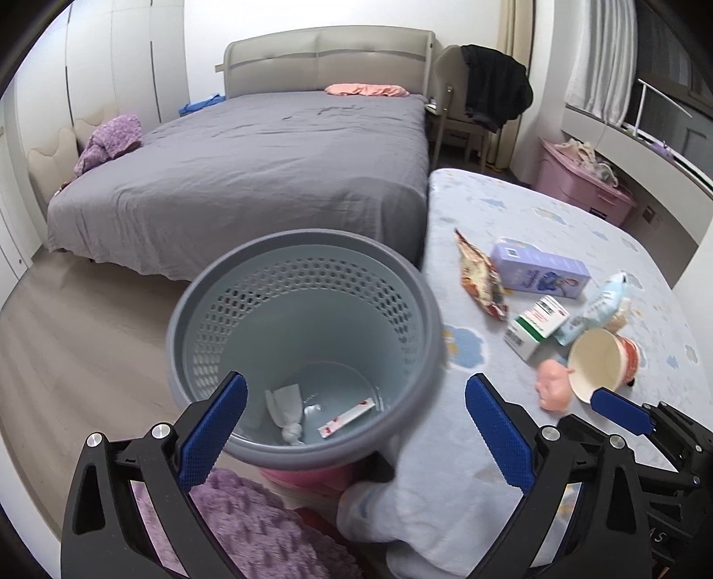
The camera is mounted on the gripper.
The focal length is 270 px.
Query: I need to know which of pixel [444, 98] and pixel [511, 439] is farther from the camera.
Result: Pixel [444, 98]
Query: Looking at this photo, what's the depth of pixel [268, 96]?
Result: 163.7 centimetres
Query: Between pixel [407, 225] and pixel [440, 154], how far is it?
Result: 177.1 centimetres
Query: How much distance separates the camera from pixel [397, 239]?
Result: 44.2 centimetres
